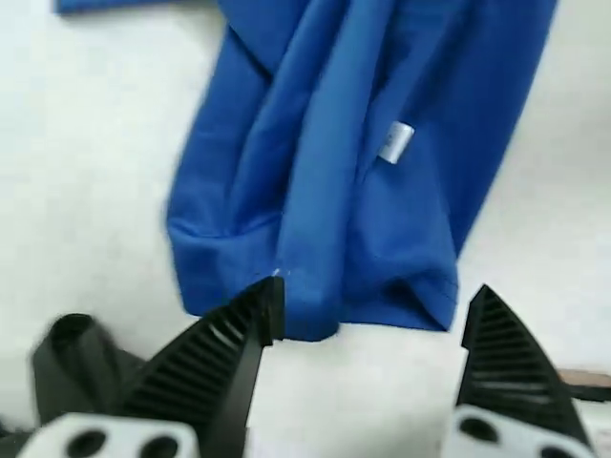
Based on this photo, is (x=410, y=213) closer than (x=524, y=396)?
No

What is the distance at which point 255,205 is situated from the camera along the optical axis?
195 millimetres

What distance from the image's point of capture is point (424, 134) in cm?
18.3

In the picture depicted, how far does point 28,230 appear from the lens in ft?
0.778

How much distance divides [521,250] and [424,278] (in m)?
0.048

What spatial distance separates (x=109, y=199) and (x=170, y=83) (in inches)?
2.70

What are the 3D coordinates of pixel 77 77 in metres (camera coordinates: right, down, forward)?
(-0.111, -0.074, 0.212)

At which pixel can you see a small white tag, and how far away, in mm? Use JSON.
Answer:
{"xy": [394, 142], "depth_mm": 173}

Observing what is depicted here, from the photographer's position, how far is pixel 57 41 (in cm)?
20.9

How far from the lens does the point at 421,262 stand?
0.183 m

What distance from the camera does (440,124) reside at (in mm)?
183

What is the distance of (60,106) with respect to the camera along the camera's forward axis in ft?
0.711

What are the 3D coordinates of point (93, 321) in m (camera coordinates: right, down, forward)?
(-0.115, 0.050, 0.236)

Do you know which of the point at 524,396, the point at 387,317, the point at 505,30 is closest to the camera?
the point at 524,396

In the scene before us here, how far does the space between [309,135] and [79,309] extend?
0.171 m

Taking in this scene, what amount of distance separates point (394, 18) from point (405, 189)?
0.066 m

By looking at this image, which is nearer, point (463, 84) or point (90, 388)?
point (463, 84)

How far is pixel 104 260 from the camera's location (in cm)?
23.4
